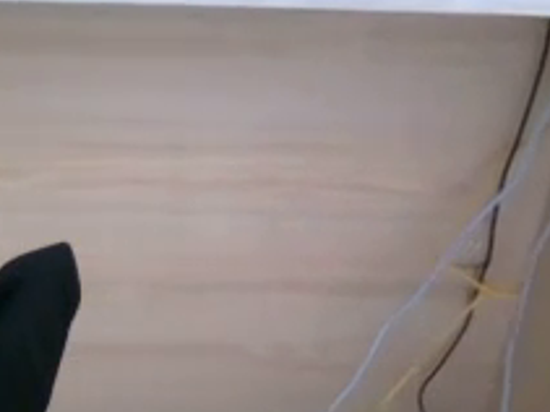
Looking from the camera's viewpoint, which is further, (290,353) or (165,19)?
(290,353)

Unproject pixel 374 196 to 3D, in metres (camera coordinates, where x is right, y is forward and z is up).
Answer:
(0.109, 0.950, 0.009)

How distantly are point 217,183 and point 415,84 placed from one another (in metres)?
0.234

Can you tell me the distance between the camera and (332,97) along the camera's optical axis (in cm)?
87.2

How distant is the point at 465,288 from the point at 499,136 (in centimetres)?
21.2

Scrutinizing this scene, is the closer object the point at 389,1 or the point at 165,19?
the point at 389,1

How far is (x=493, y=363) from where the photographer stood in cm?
110.5

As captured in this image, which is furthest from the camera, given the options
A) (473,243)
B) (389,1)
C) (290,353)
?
(290,353)

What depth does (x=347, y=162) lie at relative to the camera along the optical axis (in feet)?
3.024

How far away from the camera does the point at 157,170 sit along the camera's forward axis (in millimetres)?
933

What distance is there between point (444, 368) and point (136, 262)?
1.358 ft

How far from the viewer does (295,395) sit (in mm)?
1175

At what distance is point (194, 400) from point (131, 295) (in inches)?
8.22

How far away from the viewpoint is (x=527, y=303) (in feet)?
3.208

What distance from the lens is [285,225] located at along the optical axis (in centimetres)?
97.9

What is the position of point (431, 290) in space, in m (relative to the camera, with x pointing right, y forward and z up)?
(0.188, 1.031, -0.101)

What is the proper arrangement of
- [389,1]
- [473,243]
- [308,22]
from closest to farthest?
1. [389,1]
2. [308,22]
3. [473,243]

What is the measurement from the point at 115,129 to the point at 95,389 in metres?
0.425

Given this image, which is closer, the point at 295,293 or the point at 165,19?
the point at 165,19

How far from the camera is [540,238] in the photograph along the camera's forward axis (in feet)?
3.083

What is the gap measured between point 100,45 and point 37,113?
4.07 inches

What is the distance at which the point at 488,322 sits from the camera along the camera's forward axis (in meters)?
1.051

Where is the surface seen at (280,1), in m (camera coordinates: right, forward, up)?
(0.002, 0.260, 0.058)
